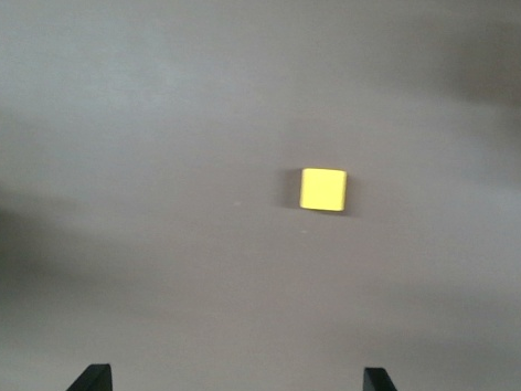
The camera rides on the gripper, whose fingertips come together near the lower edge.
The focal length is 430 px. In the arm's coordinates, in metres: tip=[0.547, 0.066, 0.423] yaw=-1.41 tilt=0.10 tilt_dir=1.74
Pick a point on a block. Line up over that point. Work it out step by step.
Block: at (322, 188)
Where the gripper would land: (289, 229)
Gap right in the image: about 0.045 m
Gap up in the image: about 0.058 m
Image right, in the arm's axes = (cos(yaw), sin(yaw)) = (cos(-1.41), sin(-1.41)) = (0.160, -0.987)
Image up, in the arm's axes = (-sin(yaw), cos(yaw)) = (0.987, 0.160)
Move = gap right * image right + gap up * image up = 0.045 * (0.160, -0.987) + 0.058 * (0.987, 0.160) = (0.064, -0.035) m
New position = tip + move = (0.547, 0.066) + (0.064, -0.035) = (0.611, 0.031) m
Distance to move = sqrt(0.064^2 + (-0.035)^2) = 0.073 m
Lined up before the move (within 0.02 m)? 0.073 >= 0.02, so no
